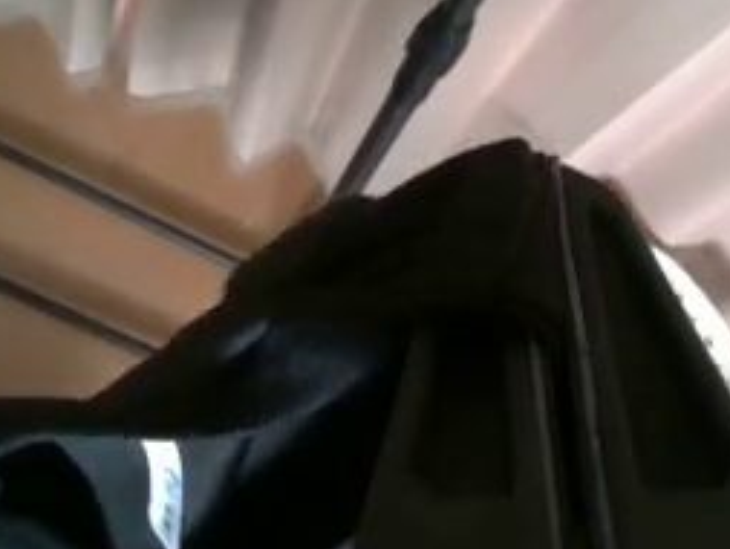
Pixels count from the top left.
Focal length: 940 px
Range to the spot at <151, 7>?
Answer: 1.165 meters.
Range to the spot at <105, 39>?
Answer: 1.295 meters.
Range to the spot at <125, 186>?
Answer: 1.381 meters.
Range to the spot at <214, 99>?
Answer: 1.448 meters.
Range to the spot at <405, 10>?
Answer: 1.038 meters.
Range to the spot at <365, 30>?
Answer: 1.139 meters.
